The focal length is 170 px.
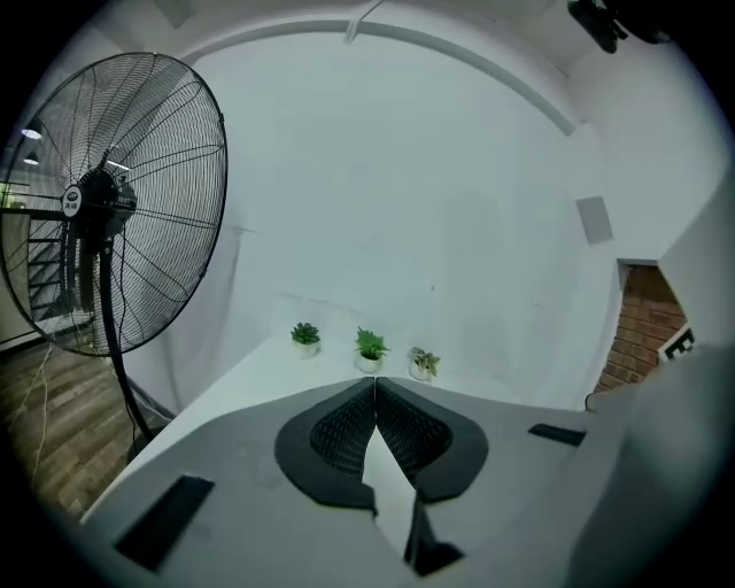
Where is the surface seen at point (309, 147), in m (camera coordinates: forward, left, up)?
(0.382, 0.168, 0.410)

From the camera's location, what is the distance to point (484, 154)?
41.0 cm

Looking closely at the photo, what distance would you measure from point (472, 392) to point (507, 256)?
1.396 ft

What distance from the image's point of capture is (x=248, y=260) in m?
0.414

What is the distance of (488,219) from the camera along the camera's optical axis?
0.442 m

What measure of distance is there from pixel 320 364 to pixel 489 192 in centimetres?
69.4

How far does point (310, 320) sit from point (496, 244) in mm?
592

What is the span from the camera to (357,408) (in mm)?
83

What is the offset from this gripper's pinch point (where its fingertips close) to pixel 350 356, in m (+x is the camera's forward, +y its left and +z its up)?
(0.355, 0.062, -0.119)

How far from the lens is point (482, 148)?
40.7 cm

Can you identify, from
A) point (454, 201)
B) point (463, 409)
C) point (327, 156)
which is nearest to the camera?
point (463, 409)

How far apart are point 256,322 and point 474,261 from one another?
0.648 metres

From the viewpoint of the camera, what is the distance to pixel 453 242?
1.458ft

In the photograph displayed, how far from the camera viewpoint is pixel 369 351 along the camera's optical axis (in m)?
0.414

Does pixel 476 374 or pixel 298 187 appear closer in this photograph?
pixel 298 187

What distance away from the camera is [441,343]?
1.573 feet

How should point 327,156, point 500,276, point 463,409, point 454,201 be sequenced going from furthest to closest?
point 500,276 > point 454,201 > point 327,156 > point 463,409

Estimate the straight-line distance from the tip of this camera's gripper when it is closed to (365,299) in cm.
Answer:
34.3

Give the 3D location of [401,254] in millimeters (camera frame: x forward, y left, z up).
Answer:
(440, -81, 105)

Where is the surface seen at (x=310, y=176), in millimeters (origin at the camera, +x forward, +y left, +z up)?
(396, 158, 316)

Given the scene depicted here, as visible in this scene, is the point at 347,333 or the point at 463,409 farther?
the point at 347,333

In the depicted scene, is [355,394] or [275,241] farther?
[275,241]

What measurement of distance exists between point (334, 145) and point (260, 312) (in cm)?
51.0

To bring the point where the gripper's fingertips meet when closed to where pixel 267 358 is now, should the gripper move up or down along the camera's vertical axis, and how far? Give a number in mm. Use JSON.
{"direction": "down", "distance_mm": 95}

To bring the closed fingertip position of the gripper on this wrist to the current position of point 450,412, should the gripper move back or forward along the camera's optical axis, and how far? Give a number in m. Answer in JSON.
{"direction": "back", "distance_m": 0.046}

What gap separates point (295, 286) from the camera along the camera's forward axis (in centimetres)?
43.3

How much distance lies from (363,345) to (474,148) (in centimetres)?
68.6
